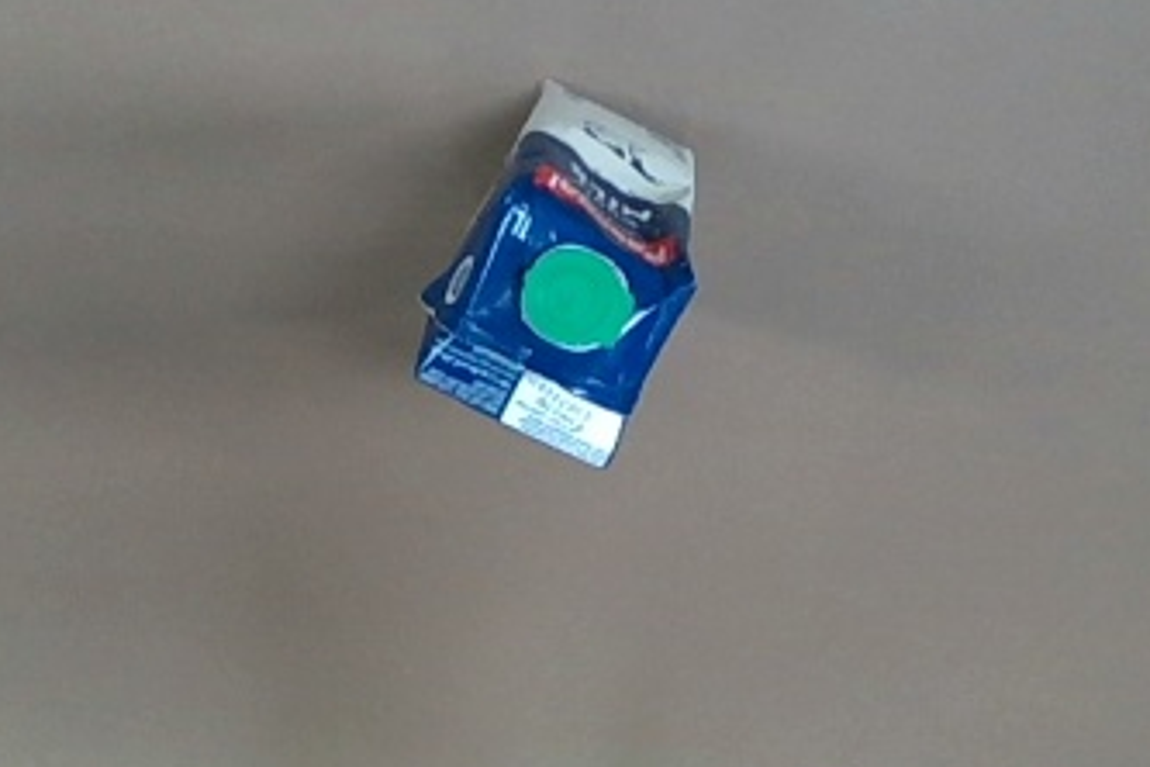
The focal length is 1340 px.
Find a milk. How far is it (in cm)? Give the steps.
Location: (561, 316)
Opposite edges: (473, 224), (671, 323)
Span in pixels = √((671 − 473)² + (323 − 224)²) = 221 px
True span ≈ 7.2 cm
Depth = focal length × true span ÷ span in pixels = 1340 × 7.2 ÷ 221 = 43.7 cm
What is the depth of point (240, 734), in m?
0.72
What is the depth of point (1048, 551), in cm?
65.7
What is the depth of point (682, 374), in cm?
64.3
